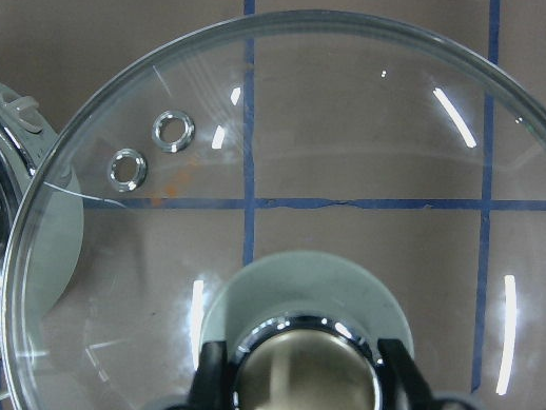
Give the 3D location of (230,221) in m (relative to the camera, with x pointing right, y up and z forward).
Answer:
(-0.040, -0.016, 0.457)

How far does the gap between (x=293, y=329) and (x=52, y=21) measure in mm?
418

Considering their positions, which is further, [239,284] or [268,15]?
[268,15]

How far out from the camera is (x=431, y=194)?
1.566 feet

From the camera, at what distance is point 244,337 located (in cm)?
14.3

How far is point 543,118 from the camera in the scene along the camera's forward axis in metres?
0.180

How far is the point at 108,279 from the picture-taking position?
1.345 feet

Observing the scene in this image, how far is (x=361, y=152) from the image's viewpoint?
0.469 m

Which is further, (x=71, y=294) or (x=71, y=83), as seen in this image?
(x=71, y=83)

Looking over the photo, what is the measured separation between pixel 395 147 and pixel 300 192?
10.1cm

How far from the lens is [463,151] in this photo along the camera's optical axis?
47.7cm

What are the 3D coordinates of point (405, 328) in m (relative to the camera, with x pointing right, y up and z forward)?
(0.041, -0.038, 0.154)

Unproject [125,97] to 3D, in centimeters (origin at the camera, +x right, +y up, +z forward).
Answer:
(-6.0, 4.4, 19.6)

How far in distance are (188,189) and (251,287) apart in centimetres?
29.0

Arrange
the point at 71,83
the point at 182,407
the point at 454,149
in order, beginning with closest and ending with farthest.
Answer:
the point at 182,407 → the point at 71,83 → the point at 454,149

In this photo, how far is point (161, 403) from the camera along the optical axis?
0.374m

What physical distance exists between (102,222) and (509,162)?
379 millimetres

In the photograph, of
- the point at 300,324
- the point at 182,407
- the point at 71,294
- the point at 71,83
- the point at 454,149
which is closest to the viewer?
the point at 182,407

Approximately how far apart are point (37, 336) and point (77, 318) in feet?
0.698

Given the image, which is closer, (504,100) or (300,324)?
(300,324)

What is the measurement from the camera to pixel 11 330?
0.194 m

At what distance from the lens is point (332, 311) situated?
14.7 centimetres

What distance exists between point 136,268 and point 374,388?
324 millimetres
